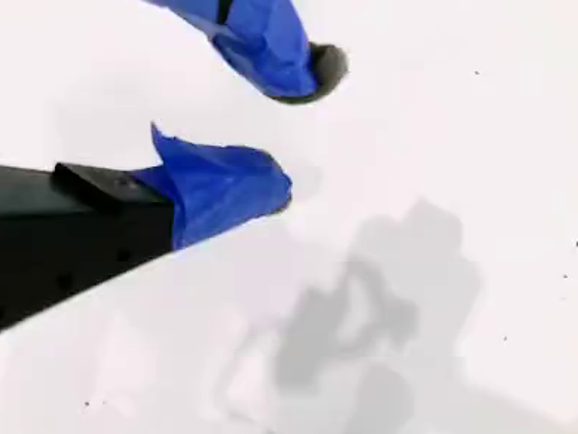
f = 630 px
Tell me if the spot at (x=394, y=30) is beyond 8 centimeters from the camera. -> yes
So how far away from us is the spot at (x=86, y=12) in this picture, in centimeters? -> 28.1 centimeters
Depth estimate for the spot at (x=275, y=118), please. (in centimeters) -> 21.9 centimeters
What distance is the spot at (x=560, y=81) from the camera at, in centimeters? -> 16.9 centimeters
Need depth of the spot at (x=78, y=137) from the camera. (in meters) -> 0.272 meters
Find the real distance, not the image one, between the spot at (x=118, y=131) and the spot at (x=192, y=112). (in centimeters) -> 3.8 centimeters
